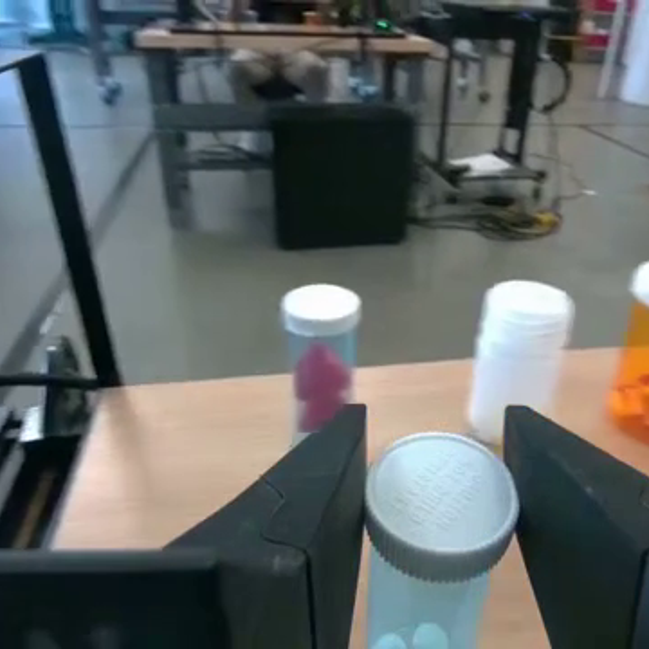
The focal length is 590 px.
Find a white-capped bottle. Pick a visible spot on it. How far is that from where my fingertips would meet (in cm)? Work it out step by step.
Where the fingertips would meet: pixel (438, 430), depth ~ 11.0 cm
White-capped bottle: pixel (431, 514), depth ~ 8.8 cm
Forward = object depth - fingertip depth = 8.8 - 11.0 = -2.2 cm
Right of the fingertips ~ -0.3 cm
Down from the fingertips ~ 0.9 cm
Distance = sqrt(forward**2 + right**2 + down**2) = sqrt((-2.2)**2 + (-0.3)**2 + 0.9**2) = 2.4 cm
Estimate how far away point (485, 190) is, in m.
3.246
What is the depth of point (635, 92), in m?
5.306
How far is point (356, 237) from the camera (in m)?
2.618
